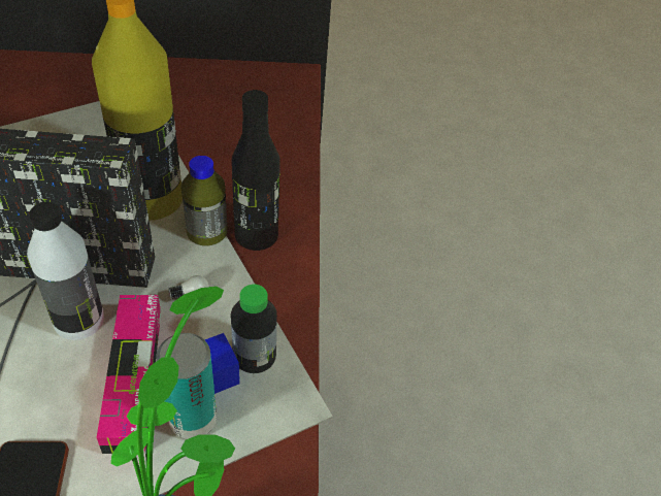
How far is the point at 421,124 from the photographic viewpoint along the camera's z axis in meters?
2.633

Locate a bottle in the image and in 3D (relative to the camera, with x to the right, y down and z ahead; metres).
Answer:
(204,203), at (-0.160, -0.056, 0.914)

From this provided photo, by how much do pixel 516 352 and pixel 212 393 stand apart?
1.407 meters

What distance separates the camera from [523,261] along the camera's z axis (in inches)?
87.69

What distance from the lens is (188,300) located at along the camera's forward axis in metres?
0.524

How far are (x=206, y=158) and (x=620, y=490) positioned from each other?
1.388m

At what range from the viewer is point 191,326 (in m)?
0.886

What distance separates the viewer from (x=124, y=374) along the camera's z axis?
0.791 meters

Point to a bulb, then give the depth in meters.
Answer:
(188, 287), 0.896 meters

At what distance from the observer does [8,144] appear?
780 millimetres

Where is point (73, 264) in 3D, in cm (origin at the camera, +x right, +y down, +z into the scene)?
(-27.7, 1.8, 77.2)

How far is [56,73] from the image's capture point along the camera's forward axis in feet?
3.962

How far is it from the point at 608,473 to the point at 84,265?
1472 millimetres

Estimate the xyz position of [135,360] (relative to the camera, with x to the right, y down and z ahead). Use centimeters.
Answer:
(-21.8, 12.6, 80.4)

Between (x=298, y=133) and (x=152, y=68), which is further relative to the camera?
(x=298, y=133)

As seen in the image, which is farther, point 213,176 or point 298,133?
point 298,133

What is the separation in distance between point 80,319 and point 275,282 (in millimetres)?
248

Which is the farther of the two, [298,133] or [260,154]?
[298,133]

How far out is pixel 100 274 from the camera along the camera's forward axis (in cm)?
90.4
